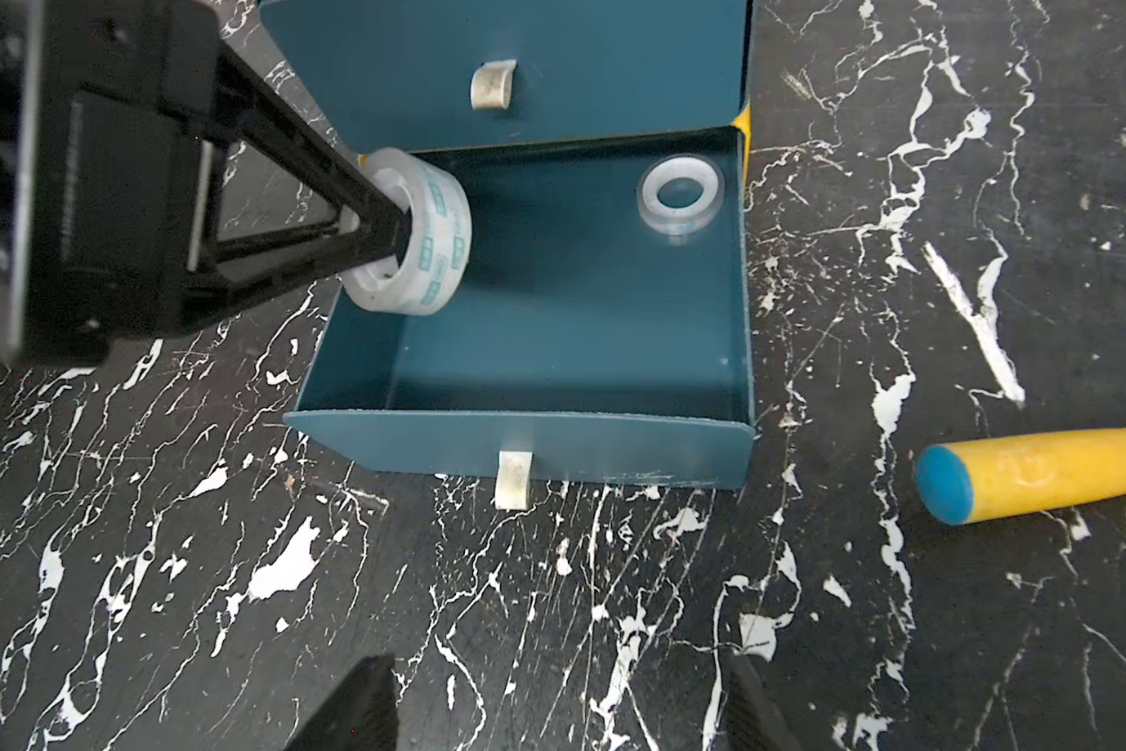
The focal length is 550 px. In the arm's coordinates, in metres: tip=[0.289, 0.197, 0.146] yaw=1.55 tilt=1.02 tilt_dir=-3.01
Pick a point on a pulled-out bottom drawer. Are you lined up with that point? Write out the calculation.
Pulled-out bottom drawer: at (523, 438)
Where the gripper would land if lowered vertically: (649, 705)
Gap right in the image ≈ -0.038 m
Gap up in the image ≈ 0.083 m
Image right, in the arm's axes = (cos(yaw), sin(yaw)) = (cos(1.55), sin(1.55)) = (0.021, 1.000)
Image up, in the arm's axes = (-sin(yaw), cos(yaw)) = (-1.000, 0.021)
Move = gap right × image right + gap up × image up = -0.038 × (0.021, 1.000) + 0.083 × (-1.000, 0.021) = (-0.084, -0.036) m
Target = tip + move = (0.289, 0.197) + (-0.084, -0.036) = (0.205, 0.161) m
Length of the move = √((-0.084)² + (-0.036)²) = 0.091 m
Lined up (within 0.02 m)? 0.091 ≥ 0.02, so no
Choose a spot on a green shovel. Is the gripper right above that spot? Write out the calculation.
Green shovel: at (1074, 471)
Where the gripper would land if lowered vertically: (649, 705)
Gap right in the image ≈ 0.149 m
Gap up in the image ≈ 0.063 m
Image right, in the arm's axes = (cos(yaw), sin(yaw)) = (cos(1.55), sin(1.55)) = (0.021, 1.000)
Image up, in the arm's axes = (-sin(yaw), cos(yaw)) = (-1.000, 0.021)
Move = gap right × image right + gap up × image up = 0.149 × (0.021, 1.000) + 0.063 × (-1.000, 0.021) = (-0.060, 0.150) m
Target = tip + move = (0.289, 0.197) + (-0.060, 0.150) = (0.229, 0.347) m
Length of the move = √((-0.060)² + 0.150²) = 0.162 m
Lined up (within 0.02 m)? 0.162 ≥ 0.02, so no
